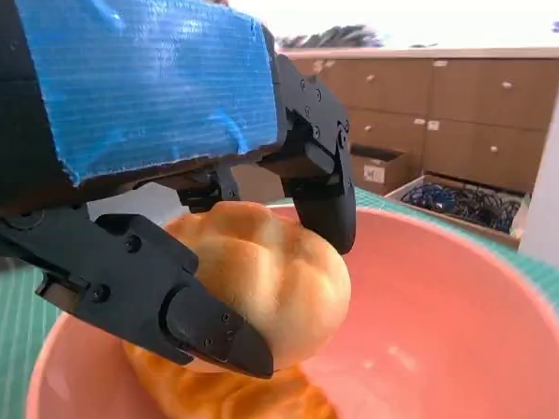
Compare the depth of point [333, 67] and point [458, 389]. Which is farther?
point [333, 67]
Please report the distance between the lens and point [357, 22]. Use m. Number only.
2.44
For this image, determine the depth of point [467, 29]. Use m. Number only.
1.98
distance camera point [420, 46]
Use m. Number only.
1.93
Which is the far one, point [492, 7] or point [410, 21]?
point [410, 21]
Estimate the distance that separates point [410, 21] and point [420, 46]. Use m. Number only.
0.37
